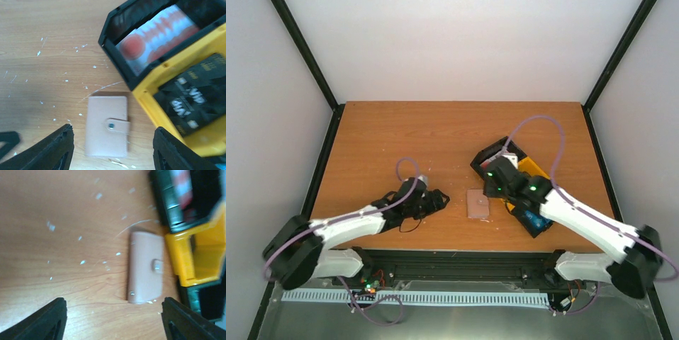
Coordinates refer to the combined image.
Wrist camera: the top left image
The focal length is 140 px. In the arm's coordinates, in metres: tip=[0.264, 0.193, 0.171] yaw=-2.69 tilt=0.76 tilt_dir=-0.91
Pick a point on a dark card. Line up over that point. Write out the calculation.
Dark card: pixel (191, 95)
Where the gripper would land: (133, 124)
Error right in the picture ≈ 0.100 m
Error up in the picture ≈ 0.046 m
Picture right, in the arm's axes = (cos(yaw), sin(yaw)) = (cos(-2.69), sin(-2.69)) = (-0.900, -0.436)
Picture up, in the arm's axes = (-sin(yaw), cos(yaw)) = (0.436, -0.900)
Move = error right × picture right + error up × picture up = 0.100 × (-0.900, -0.436) + 0.046 × (0.436, -0.900) = (-0.070, -0.085) m
Goal = tip + move = (0.264, 0.193) + (-0.070, -0.085) = (0.194, 0.108) m
Length of the move = √((-0.070)² + (-0.085)²) = 0.110 m
Lined up before the move (within 0.02 m)? 0.110 ≥ 0.02, so no
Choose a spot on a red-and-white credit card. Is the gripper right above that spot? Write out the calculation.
Red-and-white credit card: pixel (159, 35)
Where the gripper would land: (133, 124)
Error right in the picture ≈ 0.058 m
Error up in the picture ≈ 0.163 m
Picture right, in the arm's axes = (cos(yaw), sin(yaw)) = (cos(-2.69), sin(-2.69)) = (-0.900, -0.436)
Picture up, in the arm's axes = (-sin(yaw), cos(yaw)) = (0.436, -0.900)
Move = error right × picture right + error up × picture up = 0.058 × (-0.900, -0.436) + 0.163 × (0.436, -0.900) = (0.019, -0.172) m
Goal = tip + move = (0.264, 0.193) + (0.019, -0.172) = (0.283, 0.021) m
Length of the move = √(0.019² + (-0.172)²) = 0.173 m
Lined up (within 0.02 m)? 0.173 ≥ 0.02, so no
